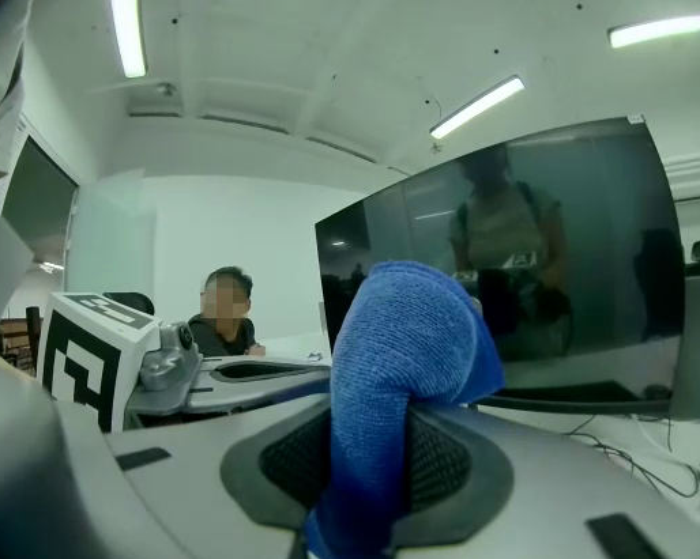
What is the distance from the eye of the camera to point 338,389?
0.07 metres

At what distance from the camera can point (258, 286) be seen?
2085mm

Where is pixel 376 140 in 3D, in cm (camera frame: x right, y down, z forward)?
(39.0, -224.1, 297.5)

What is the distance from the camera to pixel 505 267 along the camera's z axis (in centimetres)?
21.9

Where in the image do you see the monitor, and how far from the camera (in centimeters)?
(527, 244), 19.8 centimeters

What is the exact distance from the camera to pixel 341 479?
2.63 inches

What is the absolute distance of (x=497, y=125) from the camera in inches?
86.74

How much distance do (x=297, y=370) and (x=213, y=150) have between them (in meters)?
3.02

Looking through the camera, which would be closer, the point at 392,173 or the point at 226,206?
the point at 226,206

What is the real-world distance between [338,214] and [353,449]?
16.38 inches

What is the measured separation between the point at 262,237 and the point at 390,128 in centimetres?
242.0

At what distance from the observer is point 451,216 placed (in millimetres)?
266

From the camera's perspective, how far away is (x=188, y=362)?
0.417 ft

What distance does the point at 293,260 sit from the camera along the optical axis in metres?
2.30

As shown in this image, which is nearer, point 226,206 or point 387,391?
point 387,391

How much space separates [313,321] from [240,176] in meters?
1.92

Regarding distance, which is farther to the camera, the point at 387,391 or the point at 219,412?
the point at 219,412

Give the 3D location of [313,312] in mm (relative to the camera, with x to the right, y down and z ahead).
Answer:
(-414, 370, 2318)
